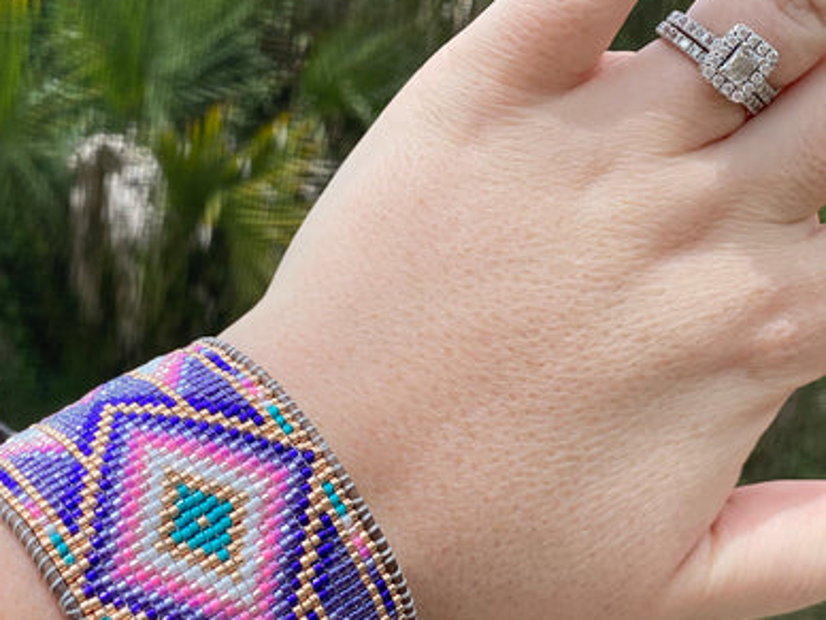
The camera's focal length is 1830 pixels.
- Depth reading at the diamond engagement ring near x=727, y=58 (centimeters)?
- 24.2 cm.
